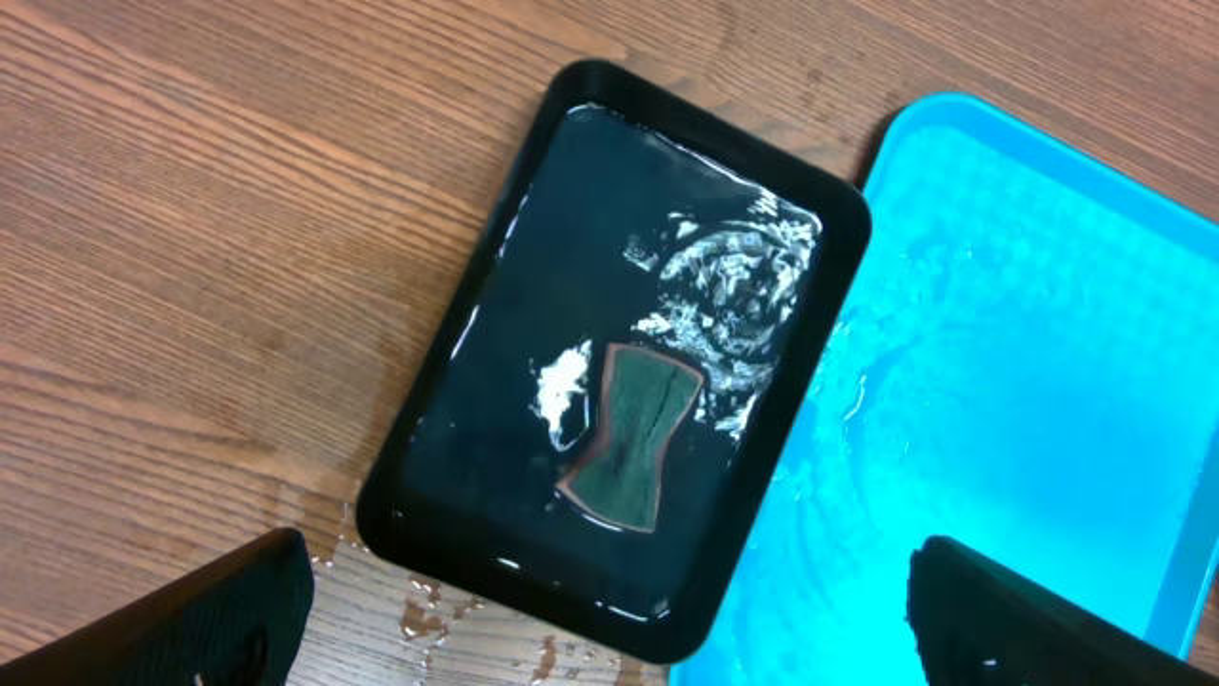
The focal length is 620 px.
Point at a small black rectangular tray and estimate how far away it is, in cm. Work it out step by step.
Position in the image: (459, 542)
Endpoints: (516, 607), (718, 121)
Span in the image = √((718 − 516)² + (607 − 121)²) = 526 px
Physical span ≈ 28.2 cm
Depth = focal length × physical span ÷ span in the image = 620 × 28.2 ÷ 526 = 33.2 cm
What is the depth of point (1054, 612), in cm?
6.9
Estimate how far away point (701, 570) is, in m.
0.346
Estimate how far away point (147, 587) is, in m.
0.313
